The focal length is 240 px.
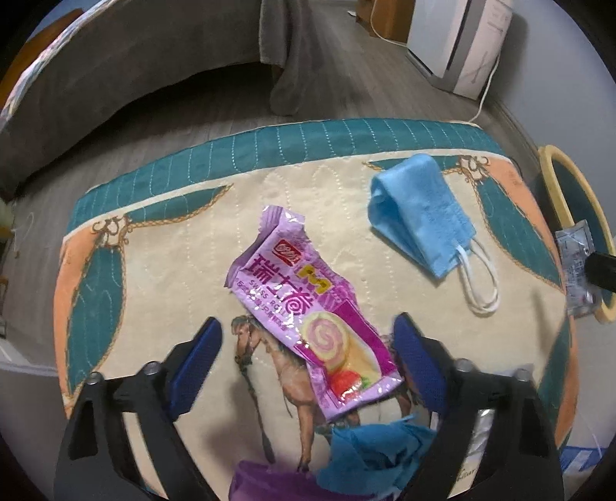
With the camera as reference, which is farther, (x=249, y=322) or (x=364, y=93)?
(x=364, y=93)

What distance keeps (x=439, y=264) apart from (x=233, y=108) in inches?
26.11

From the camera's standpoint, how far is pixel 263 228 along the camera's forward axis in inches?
4.56

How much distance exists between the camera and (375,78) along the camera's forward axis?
63.8 cm

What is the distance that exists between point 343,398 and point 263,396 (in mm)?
47

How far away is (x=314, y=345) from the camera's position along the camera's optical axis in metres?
0.111

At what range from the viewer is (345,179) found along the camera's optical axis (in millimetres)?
163

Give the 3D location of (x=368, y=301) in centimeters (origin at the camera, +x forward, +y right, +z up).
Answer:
(13.9, 3.6, -2.8)

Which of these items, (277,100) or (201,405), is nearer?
(201,405)

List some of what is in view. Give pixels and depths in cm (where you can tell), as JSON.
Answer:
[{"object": "pink snack wrapper", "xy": [304, 304], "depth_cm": 12.1}, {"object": "purple scrap", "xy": [265, 482]}]

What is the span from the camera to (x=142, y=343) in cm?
12.5

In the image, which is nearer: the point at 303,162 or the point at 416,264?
the point at 416,264

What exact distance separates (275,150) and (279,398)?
169 millimetres

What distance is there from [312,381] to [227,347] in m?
0.056

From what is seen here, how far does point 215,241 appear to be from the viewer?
0.494 feet

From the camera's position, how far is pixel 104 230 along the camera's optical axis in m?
0.147

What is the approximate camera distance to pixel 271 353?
12.9 cm

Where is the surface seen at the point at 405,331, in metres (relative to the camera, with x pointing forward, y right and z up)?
(0.097, 0.044, -0.035)
